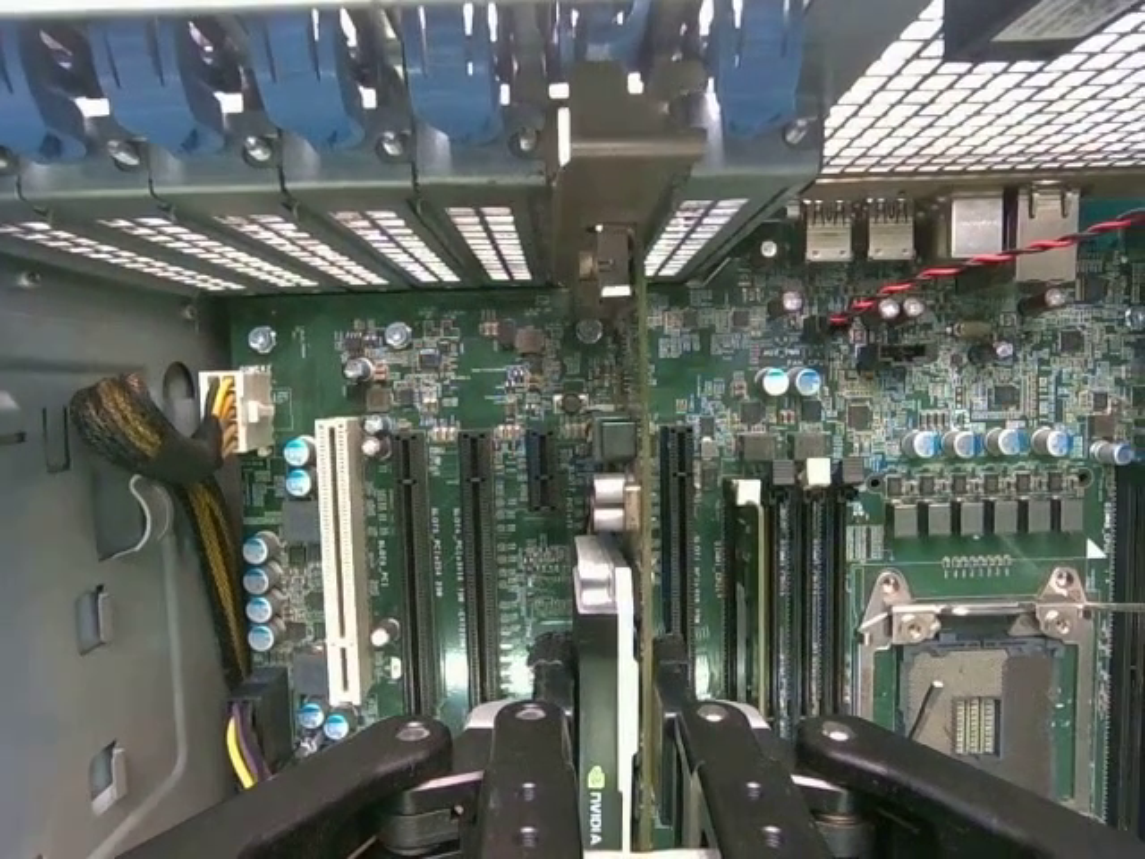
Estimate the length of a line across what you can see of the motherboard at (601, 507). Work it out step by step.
True size ≈ 27.5 cm
Edge pixels: (243, 496), (1117, 525)
Size in pixels = √((1117 - 243)² + (525 - 496)²) = 874 px
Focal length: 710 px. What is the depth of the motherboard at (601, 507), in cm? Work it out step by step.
Depth = focal length · true size / size in pixels = 710 · 27.5 / 874 = 22.3 cm
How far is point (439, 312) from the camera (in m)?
0.215
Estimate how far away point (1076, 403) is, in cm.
21.8
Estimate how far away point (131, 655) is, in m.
0.175
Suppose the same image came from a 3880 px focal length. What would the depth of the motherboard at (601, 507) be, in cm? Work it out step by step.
Depth = focal length · true size / size in pixels = 3880 · 27.5 / 874 = 122.1 cm
